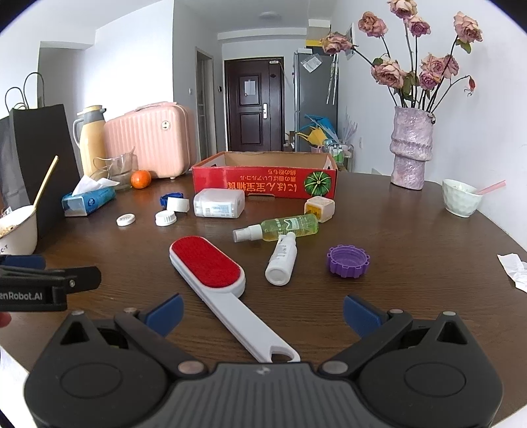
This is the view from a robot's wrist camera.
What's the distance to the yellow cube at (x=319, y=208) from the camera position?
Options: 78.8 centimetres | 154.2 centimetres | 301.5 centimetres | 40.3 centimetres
40.3 centimetres
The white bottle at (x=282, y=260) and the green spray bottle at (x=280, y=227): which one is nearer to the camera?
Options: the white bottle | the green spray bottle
the white bottle
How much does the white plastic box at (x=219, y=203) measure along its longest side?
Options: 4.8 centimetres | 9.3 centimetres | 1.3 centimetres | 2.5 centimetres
9.3 centimetres
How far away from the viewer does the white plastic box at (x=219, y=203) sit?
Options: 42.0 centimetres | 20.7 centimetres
42.0 centimetres
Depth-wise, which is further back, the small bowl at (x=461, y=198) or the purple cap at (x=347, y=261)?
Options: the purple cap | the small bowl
the small bowl
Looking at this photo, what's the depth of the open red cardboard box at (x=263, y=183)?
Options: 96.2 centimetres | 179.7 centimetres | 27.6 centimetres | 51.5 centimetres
51.5 centimetres
